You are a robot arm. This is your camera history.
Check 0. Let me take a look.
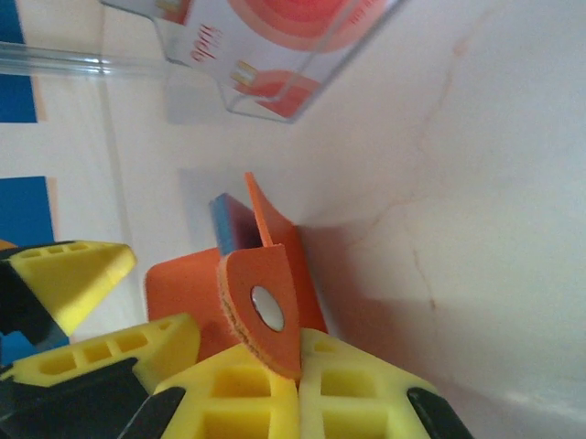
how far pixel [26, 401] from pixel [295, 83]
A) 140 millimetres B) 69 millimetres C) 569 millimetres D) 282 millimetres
A)
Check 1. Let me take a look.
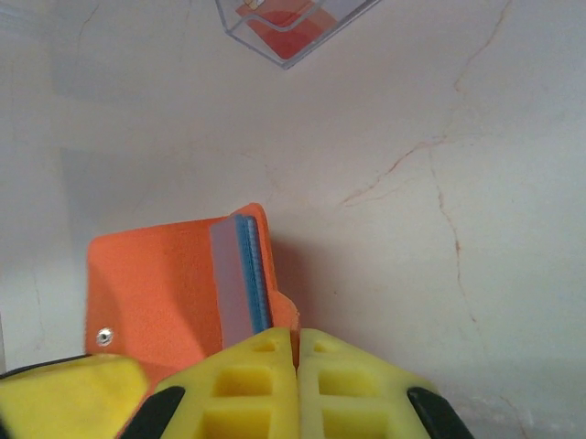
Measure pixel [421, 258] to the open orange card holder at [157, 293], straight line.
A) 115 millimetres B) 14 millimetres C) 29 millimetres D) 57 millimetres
A)
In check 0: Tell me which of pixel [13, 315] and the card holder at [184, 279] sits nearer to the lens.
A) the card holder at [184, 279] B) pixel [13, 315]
A)
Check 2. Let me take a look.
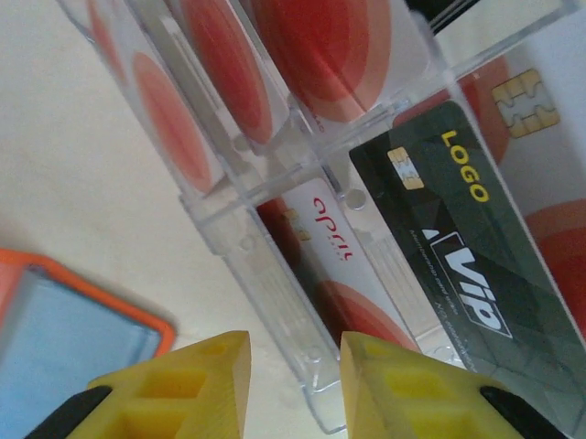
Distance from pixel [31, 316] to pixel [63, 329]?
17 millimetres
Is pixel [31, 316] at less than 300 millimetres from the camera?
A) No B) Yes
B)
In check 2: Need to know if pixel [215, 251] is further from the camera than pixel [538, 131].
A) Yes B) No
A)
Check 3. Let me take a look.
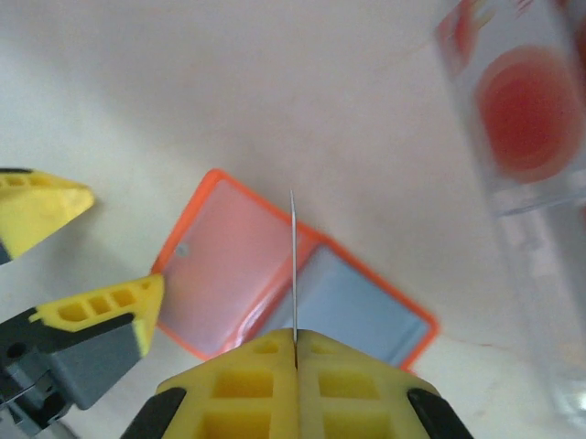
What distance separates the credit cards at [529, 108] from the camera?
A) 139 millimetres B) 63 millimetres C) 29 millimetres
A)
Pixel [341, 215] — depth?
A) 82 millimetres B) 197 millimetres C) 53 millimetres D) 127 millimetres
B)
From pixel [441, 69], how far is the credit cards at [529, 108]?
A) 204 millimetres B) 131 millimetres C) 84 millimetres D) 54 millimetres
D)
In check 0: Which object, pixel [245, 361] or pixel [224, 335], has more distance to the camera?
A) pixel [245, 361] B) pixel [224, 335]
B)
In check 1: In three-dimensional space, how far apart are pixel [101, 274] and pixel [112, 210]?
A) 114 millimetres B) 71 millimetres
A)
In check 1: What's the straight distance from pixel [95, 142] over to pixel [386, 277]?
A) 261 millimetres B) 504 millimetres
A)
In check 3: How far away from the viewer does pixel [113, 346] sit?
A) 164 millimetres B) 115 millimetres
A)
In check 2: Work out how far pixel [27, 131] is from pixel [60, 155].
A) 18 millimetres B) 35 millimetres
A)
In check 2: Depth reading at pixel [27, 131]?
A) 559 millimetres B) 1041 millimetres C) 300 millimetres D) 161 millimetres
D)
